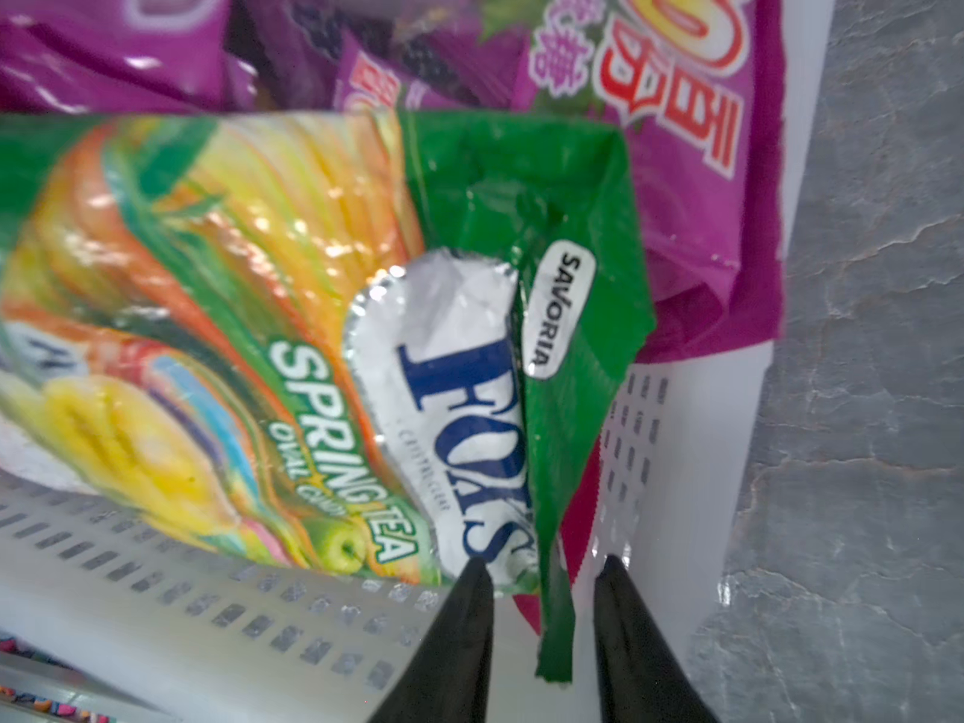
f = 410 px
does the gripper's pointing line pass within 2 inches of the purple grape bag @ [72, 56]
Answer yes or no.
no
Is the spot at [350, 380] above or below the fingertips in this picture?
above
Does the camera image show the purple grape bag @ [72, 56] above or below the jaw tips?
above
